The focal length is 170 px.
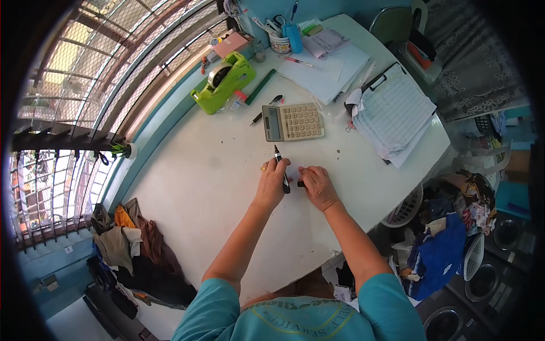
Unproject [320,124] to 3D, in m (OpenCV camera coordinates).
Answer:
(0.129, -0.172, 0.474)

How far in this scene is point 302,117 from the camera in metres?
0.473

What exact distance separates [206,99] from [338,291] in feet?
4.020

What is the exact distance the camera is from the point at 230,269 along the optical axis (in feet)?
1.225

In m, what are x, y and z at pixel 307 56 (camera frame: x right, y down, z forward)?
(0.103, -0.411, 0.445)

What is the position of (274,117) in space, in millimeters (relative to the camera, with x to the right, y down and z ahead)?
(-3, -191, 477)

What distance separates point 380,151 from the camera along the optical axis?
0.455m

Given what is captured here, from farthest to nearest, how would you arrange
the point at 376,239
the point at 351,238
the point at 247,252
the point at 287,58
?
the point at 376,239
the point at 287,58
the point at 247,252
the point at 351,238

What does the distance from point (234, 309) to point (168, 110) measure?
59.4 cm

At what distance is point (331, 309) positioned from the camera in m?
0.260

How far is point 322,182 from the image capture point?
0.443 metres

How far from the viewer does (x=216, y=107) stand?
484 mm

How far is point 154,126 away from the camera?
0.472 meters

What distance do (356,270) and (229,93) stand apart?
58.2 cm

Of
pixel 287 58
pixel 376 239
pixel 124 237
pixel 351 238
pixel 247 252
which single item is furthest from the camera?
pixel 376 239

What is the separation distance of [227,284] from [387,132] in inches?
23.91

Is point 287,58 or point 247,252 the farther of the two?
point 287,58

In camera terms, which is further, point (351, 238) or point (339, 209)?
point (339, 209)

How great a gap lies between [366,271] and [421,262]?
79.4cm

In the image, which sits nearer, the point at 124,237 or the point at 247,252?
the point at 247,252

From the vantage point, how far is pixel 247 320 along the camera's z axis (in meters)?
0.223

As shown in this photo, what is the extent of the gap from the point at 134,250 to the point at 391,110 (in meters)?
1.171

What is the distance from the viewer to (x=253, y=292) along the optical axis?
560mm
